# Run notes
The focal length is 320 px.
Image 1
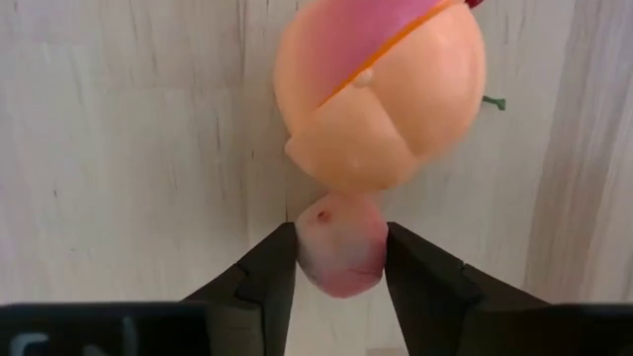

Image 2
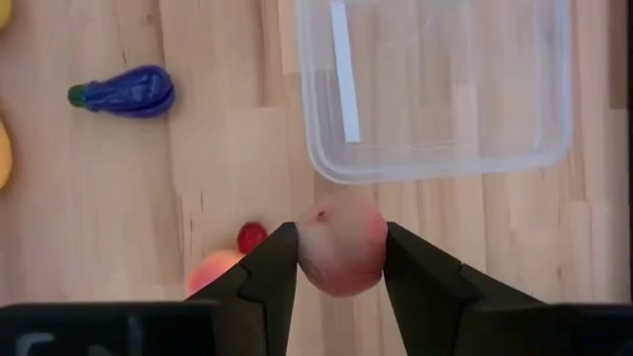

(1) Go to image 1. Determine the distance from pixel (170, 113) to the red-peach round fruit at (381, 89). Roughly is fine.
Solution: 7 cm
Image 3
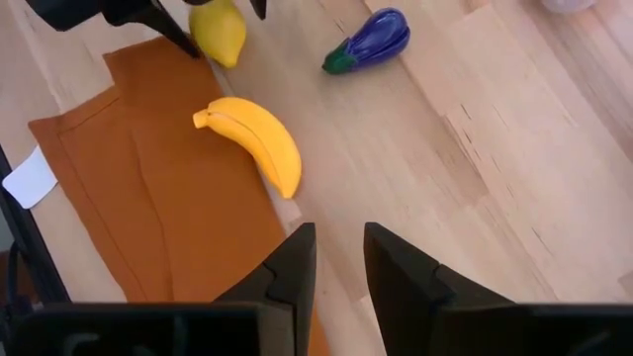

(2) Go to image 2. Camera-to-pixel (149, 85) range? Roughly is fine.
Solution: 23 cm
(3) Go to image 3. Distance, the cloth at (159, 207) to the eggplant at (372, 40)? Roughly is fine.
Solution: 22 cm
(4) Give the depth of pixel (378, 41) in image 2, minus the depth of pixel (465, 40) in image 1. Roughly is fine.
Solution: 20 cm
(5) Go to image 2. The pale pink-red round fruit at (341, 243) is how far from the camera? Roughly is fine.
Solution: 10 cm
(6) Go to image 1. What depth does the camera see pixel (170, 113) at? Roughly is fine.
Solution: 10 cm
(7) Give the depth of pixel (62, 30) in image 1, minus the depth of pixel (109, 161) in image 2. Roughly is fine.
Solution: -16 cm
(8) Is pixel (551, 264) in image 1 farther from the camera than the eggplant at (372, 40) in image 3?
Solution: no
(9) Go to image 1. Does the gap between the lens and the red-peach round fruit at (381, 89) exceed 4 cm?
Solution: yes
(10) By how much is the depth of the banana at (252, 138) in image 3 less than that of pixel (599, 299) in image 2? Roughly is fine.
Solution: 5 cm
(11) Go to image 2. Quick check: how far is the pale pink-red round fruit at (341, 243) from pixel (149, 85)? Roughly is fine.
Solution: 20 cm
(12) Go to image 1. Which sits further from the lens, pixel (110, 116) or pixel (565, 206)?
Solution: pixel (565, 206)
